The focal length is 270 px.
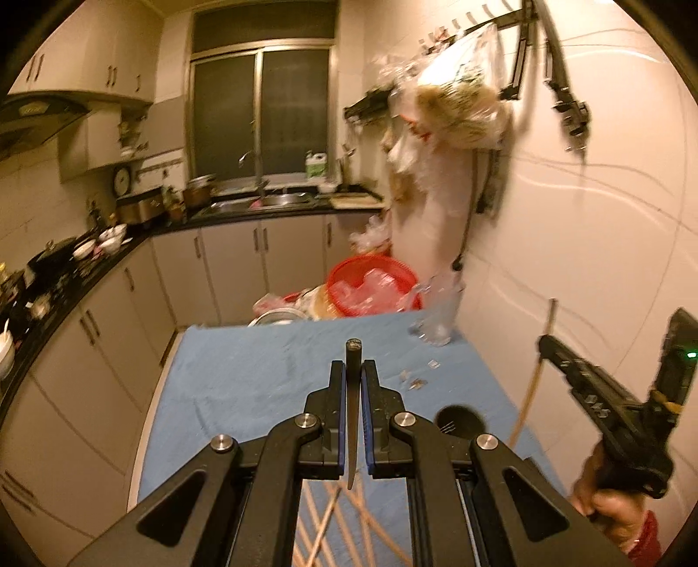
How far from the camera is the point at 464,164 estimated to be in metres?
0.628

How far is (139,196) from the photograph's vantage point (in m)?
1.092

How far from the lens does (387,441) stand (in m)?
0.072

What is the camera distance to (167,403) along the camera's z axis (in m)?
0.411

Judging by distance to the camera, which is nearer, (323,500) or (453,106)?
(323,500)

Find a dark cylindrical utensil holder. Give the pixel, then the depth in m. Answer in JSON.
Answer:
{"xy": [460, 421], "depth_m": 0.349}

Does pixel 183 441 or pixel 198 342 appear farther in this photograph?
pixel 198 342

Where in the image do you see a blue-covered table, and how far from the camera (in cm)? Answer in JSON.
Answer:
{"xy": [244, 371], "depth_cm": 51.2}

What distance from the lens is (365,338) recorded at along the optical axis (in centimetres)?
62.2

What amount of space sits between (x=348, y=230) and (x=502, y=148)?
1.078m

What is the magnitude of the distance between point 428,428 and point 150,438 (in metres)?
0.511

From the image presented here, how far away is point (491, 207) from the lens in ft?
1.970

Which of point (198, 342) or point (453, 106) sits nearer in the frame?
point (453, 106)

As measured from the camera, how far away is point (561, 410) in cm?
40.0

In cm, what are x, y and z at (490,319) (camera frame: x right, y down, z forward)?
(39.7, 5.5, 66.8)

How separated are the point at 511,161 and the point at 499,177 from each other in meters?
0.061

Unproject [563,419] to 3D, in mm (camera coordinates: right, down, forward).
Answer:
(462, 258, 388)

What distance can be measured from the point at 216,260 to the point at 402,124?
126.0 centimetres

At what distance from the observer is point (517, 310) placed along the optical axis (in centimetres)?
56.0
